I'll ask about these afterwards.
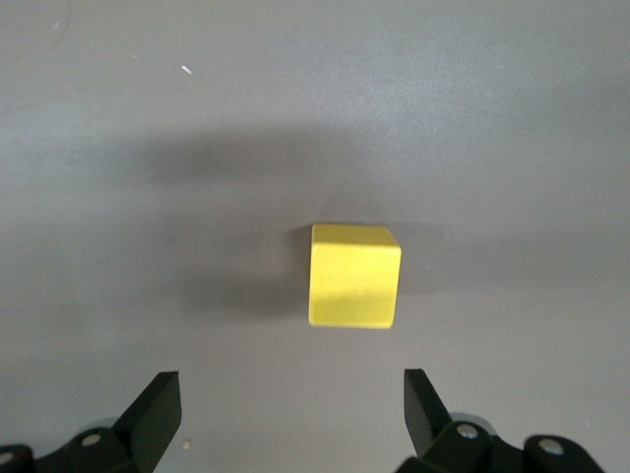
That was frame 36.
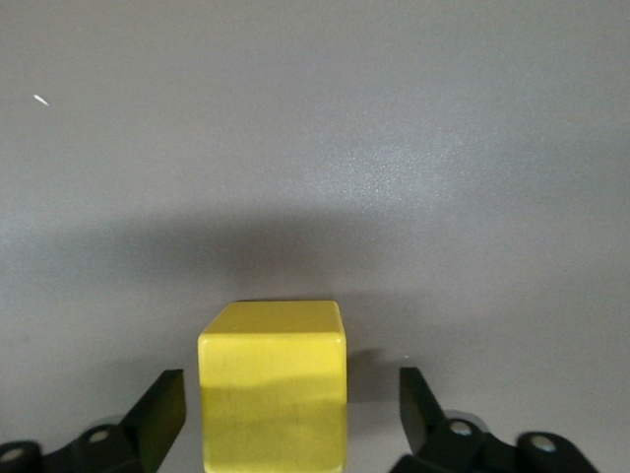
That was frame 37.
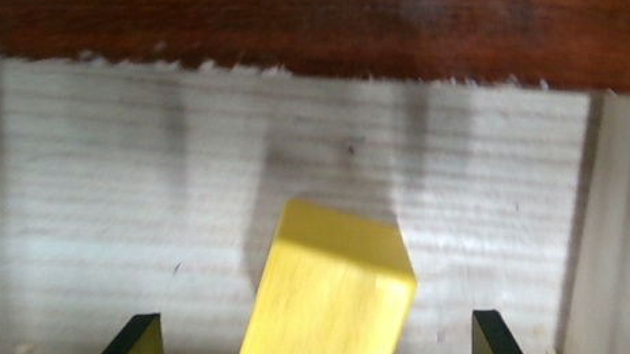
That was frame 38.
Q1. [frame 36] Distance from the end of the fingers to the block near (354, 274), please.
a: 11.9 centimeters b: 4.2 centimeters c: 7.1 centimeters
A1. c

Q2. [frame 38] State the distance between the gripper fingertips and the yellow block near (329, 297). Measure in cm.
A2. 1.0 centimeters

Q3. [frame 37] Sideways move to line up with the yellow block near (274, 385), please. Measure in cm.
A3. Left 0.4 centimeters

